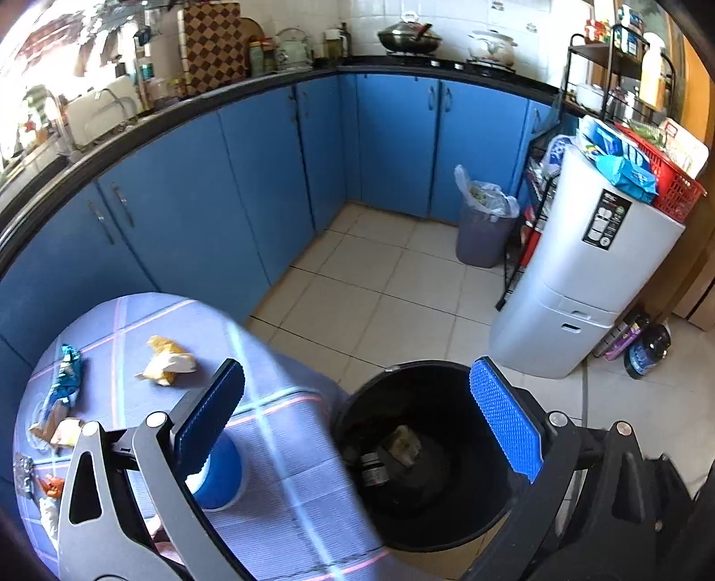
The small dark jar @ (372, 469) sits 39.6 cm from the camera.
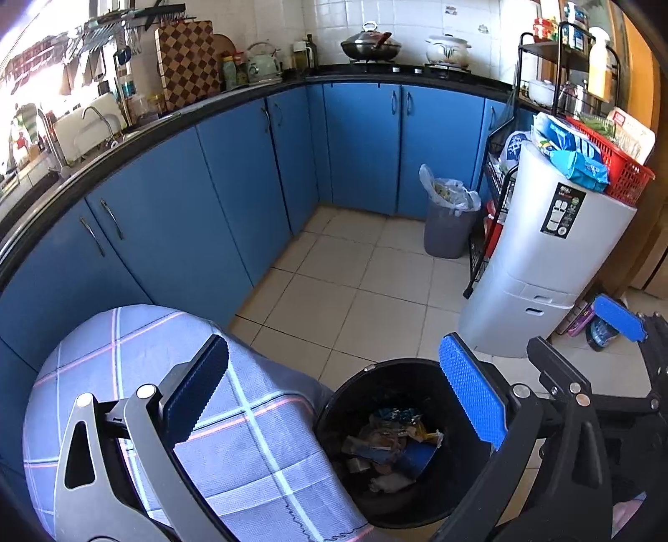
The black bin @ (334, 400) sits 27.6 cm from the camera.
